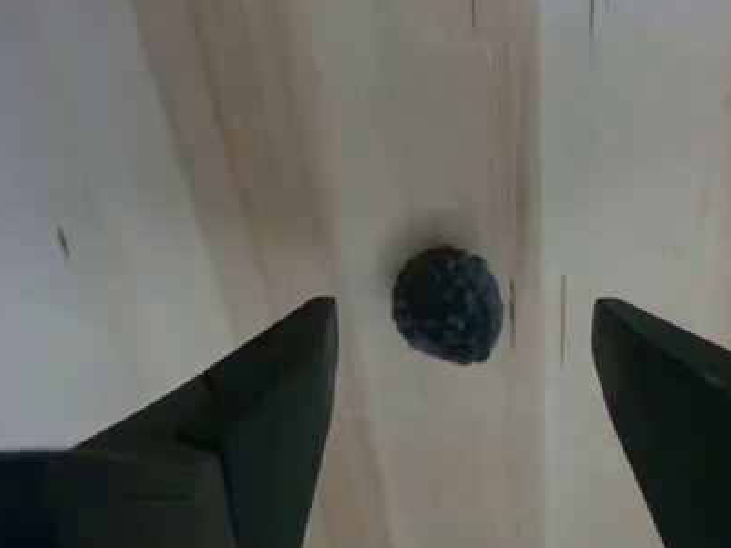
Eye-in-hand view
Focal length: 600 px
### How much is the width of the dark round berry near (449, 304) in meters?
0.023

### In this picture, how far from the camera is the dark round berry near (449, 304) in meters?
0.115

